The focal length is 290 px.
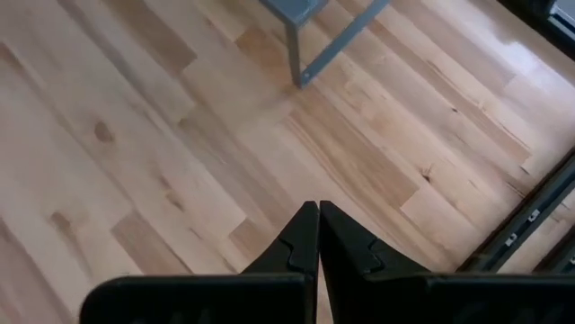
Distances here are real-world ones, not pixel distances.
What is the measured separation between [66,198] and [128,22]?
241 millimetres

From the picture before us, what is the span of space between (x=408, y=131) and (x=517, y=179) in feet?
0.438

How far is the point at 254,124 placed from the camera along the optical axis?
356 mm

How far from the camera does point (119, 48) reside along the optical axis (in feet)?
1.250

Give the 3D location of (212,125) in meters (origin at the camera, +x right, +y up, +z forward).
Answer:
(-0.100, 0.047, 0.358)

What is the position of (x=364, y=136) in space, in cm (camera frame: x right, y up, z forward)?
(8.4, 3.2, 34.8)

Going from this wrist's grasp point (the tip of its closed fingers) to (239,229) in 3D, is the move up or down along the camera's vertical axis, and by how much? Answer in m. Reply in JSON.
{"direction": "down", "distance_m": 0.058}

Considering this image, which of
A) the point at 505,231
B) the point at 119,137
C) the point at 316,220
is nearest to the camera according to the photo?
the point at 316,220

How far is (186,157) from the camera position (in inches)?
13.93

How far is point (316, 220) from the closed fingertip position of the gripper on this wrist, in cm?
2.3

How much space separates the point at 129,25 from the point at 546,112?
1.748 feet

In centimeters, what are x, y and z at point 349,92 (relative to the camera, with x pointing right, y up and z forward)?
(6.8, 8.7, 35.7)

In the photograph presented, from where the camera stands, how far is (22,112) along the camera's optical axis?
1.223ft

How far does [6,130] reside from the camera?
1.212ft

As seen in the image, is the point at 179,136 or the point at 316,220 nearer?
the point at 316,220

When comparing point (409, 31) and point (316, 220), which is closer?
point (316, 220)

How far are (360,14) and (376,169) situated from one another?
0.199 m

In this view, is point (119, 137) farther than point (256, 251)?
Yes

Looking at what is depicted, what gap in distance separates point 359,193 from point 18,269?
41.2 centimetres

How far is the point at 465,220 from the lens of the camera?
1.073 ft

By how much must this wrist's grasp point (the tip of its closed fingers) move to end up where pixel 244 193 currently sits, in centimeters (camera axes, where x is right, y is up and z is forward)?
(-6.8, -1.7, 23.4)

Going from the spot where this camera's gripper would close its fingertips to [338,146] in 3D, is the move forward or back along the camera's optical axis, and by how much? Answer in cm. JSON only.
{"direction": "forward", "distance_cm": 23.8}

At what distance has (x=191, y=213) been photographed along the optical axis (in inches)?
13.49

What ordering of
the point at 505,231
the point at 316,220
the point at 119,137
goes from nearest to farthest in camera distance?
the point at 316,220 < the point at 505,231 < the point at 119,137

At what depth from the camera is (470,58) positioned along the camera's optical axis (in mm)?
355

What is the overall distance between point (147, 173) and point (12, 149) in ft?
0.597

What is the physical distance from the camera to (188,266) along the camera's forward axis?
33.4cm
